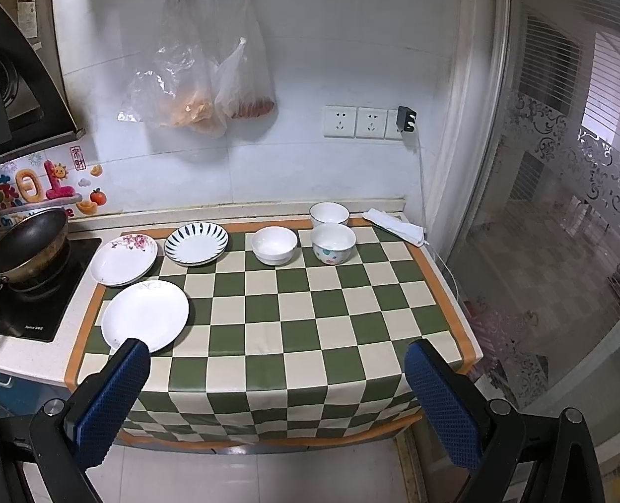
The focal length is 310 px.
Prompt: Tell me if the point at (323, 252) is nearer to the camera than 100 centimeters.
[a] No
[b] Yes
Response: [b]

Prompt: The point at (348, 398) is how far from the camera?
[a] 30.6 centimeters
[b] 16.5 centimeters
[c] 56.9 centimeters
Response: [c]

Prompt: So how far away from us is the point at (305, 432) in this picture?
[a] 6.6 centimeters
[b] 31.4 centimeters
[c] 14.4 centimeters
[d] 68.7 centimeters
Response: [d]

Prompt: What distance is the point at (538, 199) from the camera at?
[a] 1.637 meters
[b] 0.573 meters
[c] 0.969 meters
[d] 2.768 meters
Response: [b]

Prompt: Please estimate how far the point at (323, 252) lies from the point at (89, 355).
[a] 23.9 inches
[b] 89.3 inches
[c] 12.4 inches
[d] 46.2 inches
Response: [a]

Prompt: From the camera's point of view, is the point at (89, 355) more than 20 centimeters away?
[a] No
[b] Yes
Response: [b]

